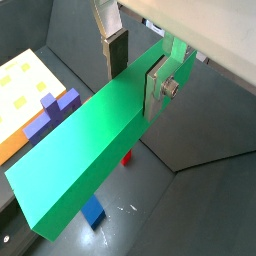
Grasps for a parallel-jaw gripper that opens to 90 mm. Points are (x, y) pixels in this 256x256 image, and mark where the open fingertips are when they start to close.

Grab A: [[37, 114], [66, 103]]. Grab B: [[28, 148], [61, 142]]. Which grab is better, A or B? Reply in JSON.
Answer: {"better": "A", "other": "misses"}

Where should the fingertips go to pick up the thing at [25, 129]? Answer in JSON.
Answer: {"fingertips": [[37, 114], [65, 112]]}

